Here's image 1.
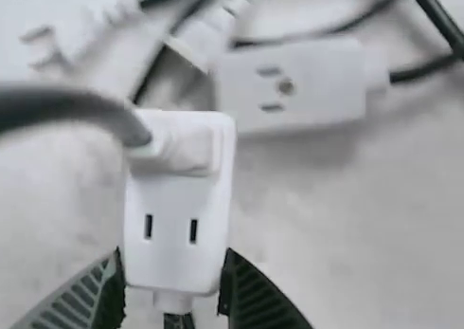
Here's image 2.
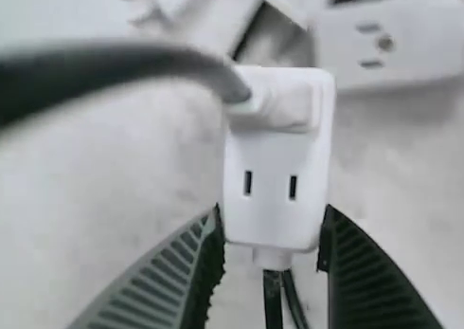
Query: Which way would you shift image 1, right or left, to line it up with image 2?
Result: Right.
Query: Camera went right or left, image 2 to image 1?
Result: Right.
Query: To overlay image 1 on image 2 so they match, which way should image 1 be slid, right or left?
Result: Right.
